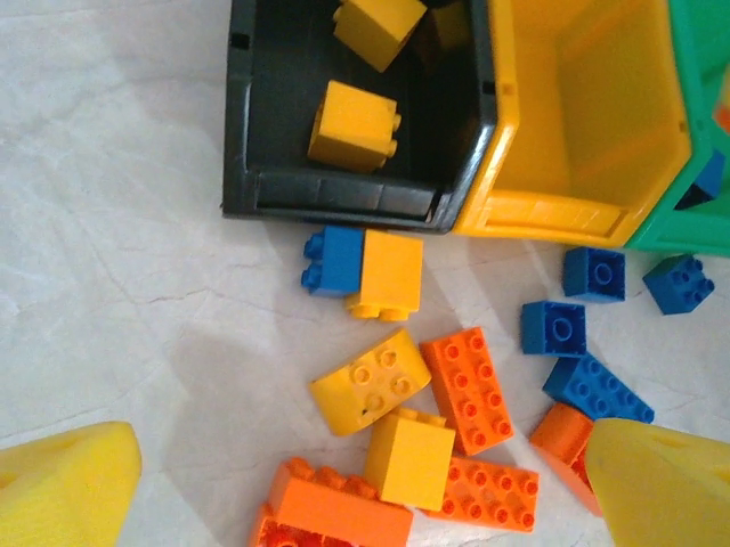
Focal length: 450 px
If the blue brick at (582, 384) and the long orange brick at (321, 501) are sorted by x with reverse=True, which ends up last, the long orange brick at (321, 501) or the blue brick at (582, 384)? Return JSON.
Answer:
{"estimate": "the long orange brick"}
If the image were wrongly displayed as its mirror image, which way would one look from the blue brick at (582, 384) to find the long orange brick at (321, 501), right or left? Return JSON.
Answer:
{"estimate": "right"}
